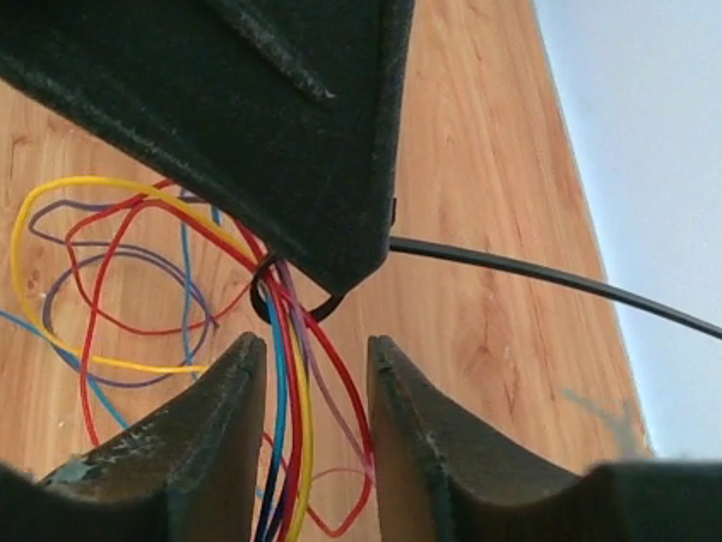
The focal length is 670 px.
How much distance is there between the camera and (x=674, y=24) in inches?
22.59

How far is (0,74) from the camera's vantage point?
75 millimetres

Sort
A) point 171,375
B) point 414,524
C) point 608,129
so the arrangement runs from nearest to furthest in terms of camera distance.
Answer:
point 414,524 → point 171,375 → point 608,129

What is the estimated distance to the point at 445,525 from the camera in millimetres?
67

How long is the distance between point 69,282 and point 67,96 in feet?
0.812

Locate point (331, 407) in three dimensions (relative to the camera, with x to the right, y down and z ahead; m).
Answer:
(-0.017, 0.074, 0.361)

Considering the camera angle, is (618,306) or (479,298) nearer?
(479,298)

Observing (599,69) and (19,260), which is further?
(599,69)

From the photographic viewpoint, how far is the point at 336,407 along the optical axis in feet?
1.196

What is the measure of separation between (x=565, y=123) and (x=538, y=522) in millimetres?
627

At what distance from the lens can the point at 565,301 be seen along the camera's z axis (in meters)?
0.519

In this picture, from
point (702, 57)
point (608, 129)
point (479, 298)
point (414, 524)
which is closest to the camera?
point (414, 524)

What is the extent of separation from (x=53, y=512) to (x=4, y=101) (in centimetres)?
34.3

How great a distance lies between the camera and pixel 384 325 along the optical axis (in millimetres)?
406

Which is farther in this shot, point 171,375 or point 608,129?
point 608,129

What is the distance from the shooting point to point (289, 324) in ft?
0.424

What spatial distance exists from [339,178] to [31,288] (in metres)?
0.241

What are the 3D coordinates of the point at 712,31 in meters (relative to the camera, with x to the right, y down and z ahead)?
(0.281, -0.192, 0.545)

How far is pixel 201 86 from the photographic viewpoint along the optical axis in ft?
0.294

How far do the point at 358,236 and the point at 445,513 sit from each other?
0.180 feet

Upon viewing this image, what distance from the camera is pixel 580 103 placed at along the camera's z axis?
64.0 centimetres

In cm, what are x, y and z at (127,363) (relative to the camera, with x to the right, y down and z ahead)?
(-11.0, 4.3, 30.6)
